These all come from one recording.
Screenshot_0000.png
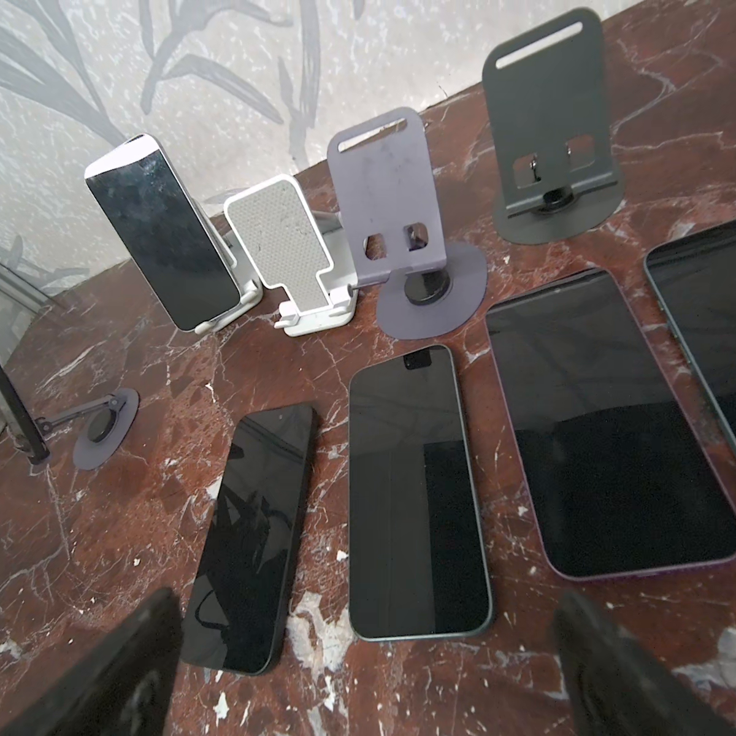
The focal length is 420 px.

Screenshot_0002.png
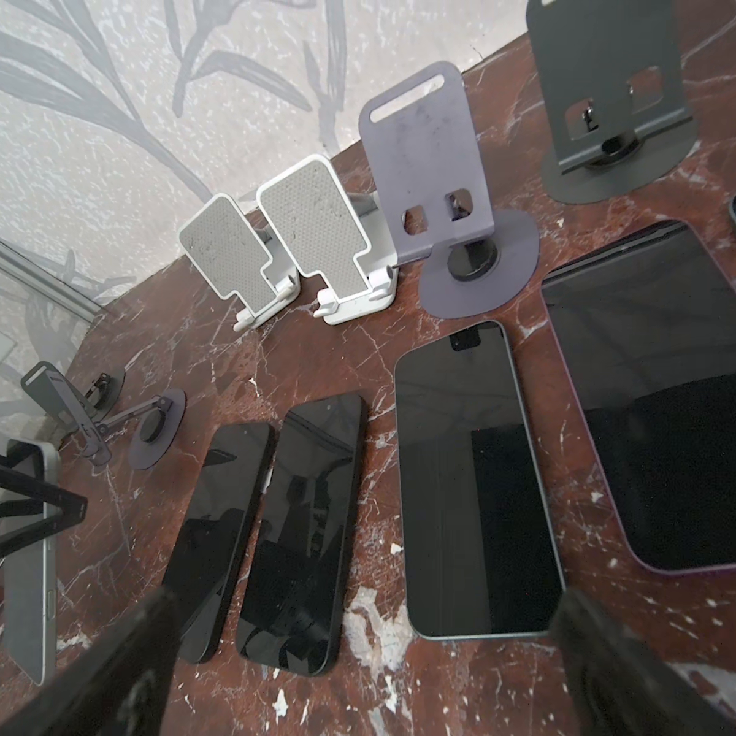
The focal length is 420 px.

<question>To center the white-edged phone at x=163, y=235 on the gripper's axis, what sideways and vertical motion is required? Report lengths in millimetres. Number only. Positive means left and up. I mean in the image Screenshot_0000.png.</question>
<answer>+166, +24</answer>
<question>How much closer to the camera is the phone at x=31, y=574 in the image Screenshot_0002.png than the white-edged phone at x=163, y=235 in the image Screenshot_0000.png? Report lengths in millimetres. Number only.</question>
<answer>75</answer>
